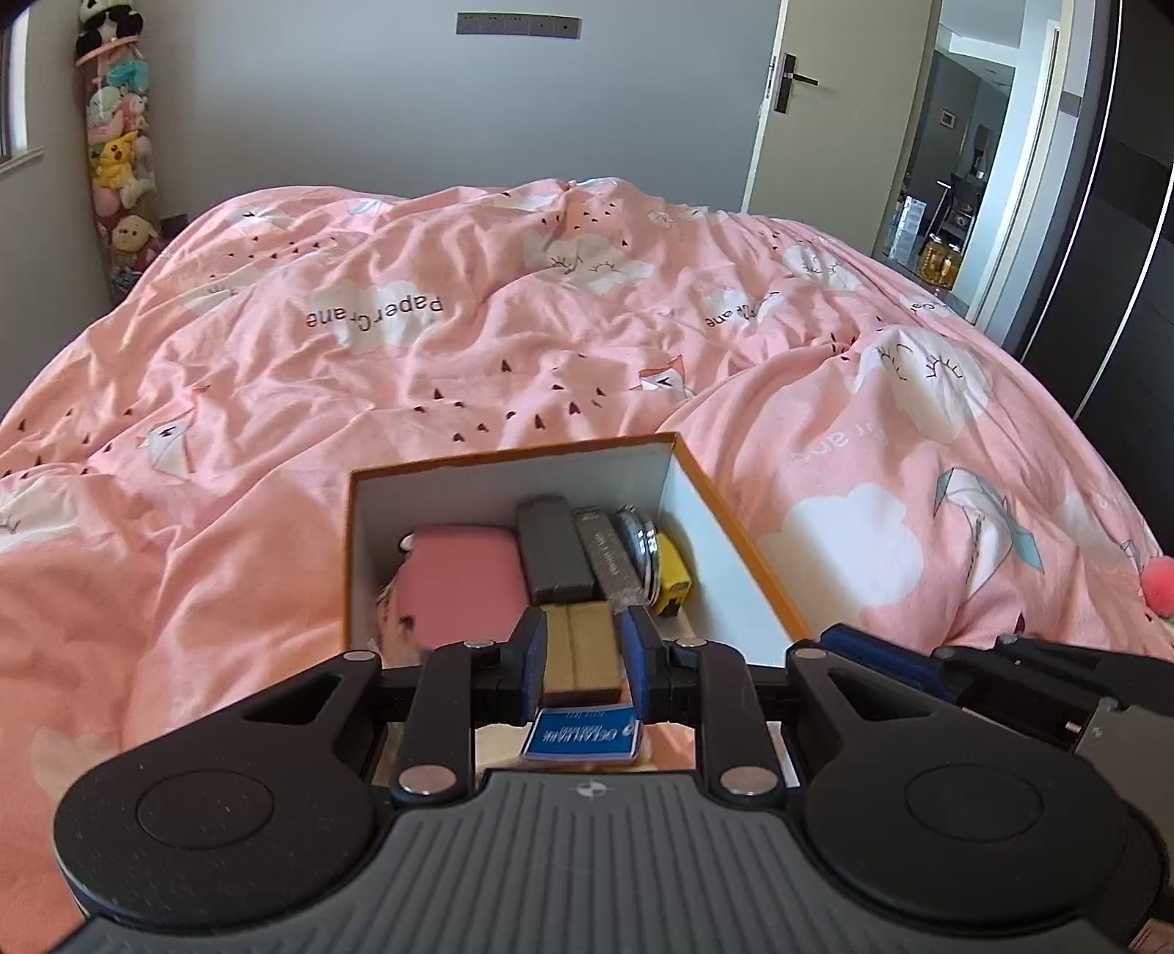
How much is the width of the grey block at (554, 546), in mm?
39 millimeters, roughly.

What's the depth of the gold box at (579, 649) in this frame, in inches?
It's about 11 inches away.

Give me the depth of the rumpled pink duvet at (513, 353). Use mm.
Depth: 556 millimeters.

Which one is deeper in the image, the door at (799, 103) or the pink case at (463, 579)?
Probably the door.

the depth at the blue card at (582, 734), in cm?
Somewhere near 26 centimeters.

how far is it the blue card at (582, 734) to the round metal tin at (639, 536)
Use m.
Approximately 0.13 meters.

